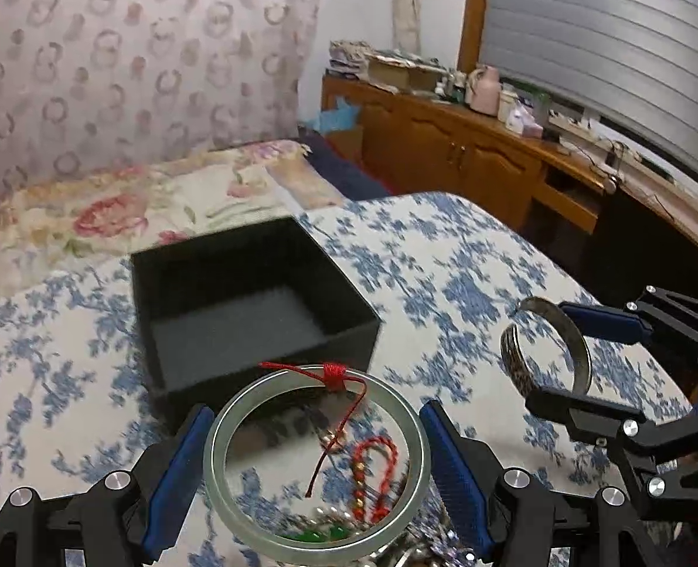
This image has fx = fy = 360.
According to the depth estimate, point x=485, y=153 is 53 inches from the camera.
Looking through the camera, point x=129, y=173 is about 45 inches away.
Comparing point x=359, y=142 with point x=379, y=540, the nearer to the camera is point x=379, y=540.
